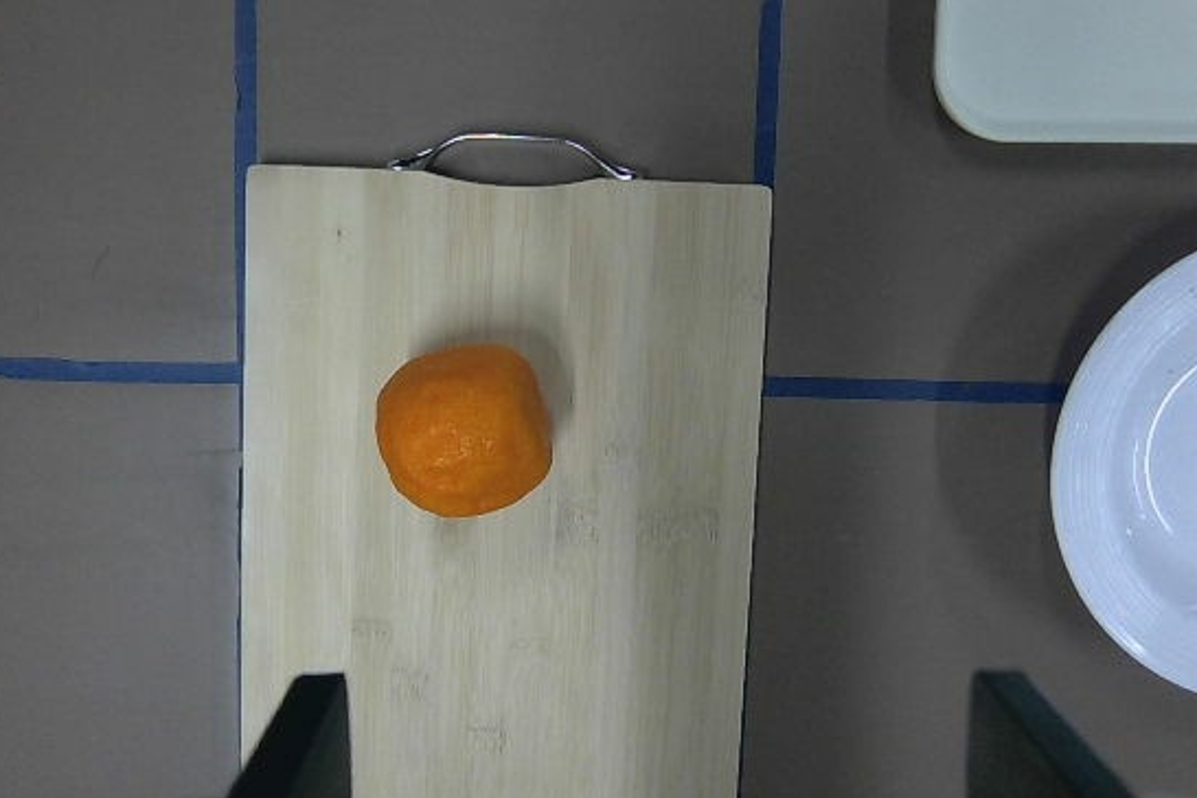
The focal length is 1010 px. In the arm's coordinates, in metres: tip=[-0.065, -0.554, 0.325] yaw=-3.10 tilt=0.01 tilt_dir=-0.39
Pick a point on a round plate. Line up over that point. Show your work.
Round plate: at (1163, 426)
Where the gripper would land: (604, 390)
Error right in the image: about 0.265 m
Error up in the image: about -0.020 m
Image right, in the arm's axes = (cos(yaw), sin(yaw)) = (cos(-3.10), sin(-3.10)) = (-0.999, -0.042)
Image up, in the arm's axes = (-sin(yaw), cos(yaw)) = (0.042, -0.999)
Move = error right * image right + error up * image up = 0.265 * (-0.999, -0.042) + (-0.020) * (0.042, -0.999) = (-0.266, 0.009) m
New position = tip + move = (-0.065, -0.554) + (-0.266, 0.009) = (-0.331, -0.545) m
Length of the move = sqrt((-0.266)^2 + 0.009^2) = 0.266 m
Lined up already (within 0.02 m)? 0.266 >= 0.02, so no
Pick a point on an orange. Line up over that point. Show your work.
Orange: at (461, 411)
Where the gripper would land: (604, 390)
Error right in the image: about -0.061 m
Error up in the image: about 0.002 m
Image right, in the arm's axes = (cos(yaw), sin(yaw)) = (cos(-3.10), sin(-3.10)) = (-0.999, -0.042)
Image up, in the arm's axes = (-sin(yaw), cos(yaw)) = (0.042, -0.999)
Move = error right * image right + error up * image up = -0.061 * (-0.999, -0.042) + 0.002 * (0.042, -0.999) = (0.061, 0.001) m
New position = tip + move = (-0.065, -0.554) + (0.061, 0.001) = (-0.004, -0.553) m
Length of the move = sqrt(0.061^2 + 0.001^2) = 0.061 m
Lined up already (within 0.02 m)? 0.061 >= 0.02, so no
